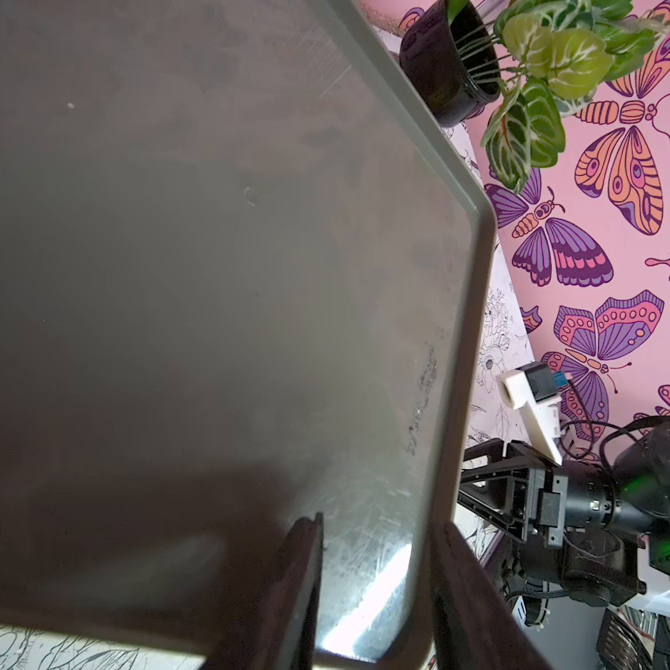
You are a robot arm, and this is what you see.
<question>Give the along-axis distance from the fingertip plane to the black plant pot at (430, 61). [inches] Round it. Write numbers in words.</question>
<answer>thirteen inches</answer>
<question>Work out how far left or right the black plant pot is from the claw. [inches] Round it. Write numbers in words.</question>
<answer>two inches to the right</answer>
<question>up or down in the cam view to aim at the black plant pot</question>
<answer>up</answer>
